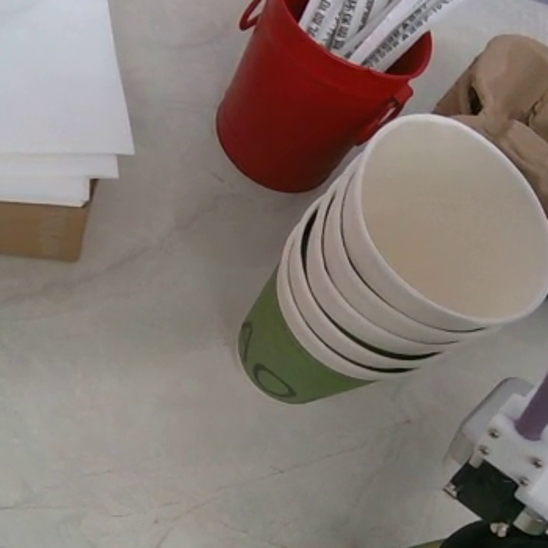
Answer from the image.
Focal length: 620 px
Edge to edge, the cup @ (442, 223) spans 84 mm.
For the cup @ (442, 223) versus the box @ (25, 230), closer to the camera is the cup.
